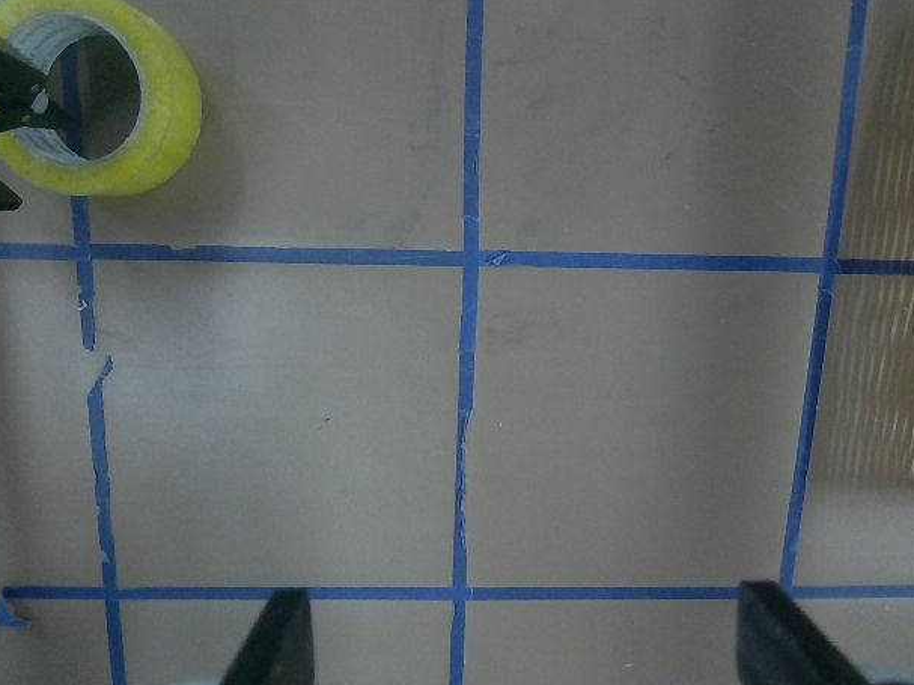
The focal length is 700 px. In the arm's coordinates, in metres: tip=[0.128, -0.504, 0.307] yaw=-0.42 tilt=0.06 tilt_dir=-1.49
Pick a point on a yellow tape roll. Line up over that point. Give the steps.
Yellow tape roll: at (41, 20)
Going straight down, the gripper lands at: (474, 366)
Gap right in the image ≈ -0.233 m
Gap up in the image ≈ 0.207 m
Image right, in the arm's axes = (cos(yaw), sin(yaw)) = (cos(-0.42), sin(-0.42)) = (0.913, -0.408)
Image up, in the arm's axes = (-sin(yaw), cos(yaw)) = (0.408, 0.913)
Move = gap right × image right + gap up × image up = -0.233 × (0.913, -0.408) + 0.207 × (0.408, 0.913) = (-0.128, 0.284) m
Target = tip + move = (0.128, -0.504) + (-0.128, 0.284) = (0.000, -0.220) m
Length of the move = √((-0.128)² + 0.284²) = 0.312 m
Lined up already (within 0.02 m)? 0.312 ≥ 0.02, so no
